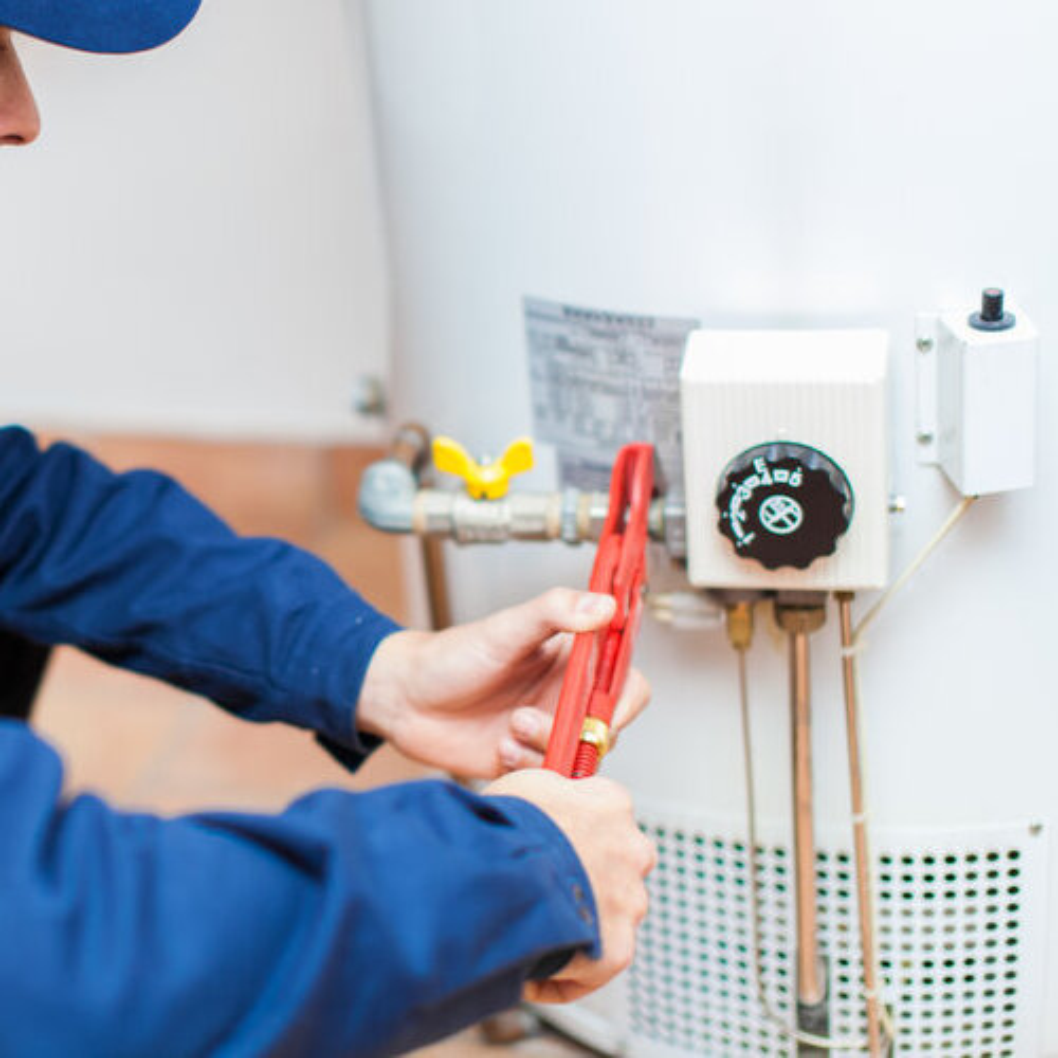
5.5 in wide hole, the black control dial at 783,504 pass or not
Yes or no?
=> yes
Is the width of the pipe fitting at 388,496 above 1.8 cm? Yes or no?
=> yes
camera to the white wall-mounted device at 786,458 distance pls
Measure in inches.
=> 48.2 in
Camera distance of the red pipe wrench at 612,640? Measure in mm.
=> 1245 mm
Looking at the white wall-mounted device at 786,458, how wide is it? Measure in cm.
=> 10.3 cm
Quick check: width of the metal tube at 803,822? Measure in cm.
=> 1.0 cm
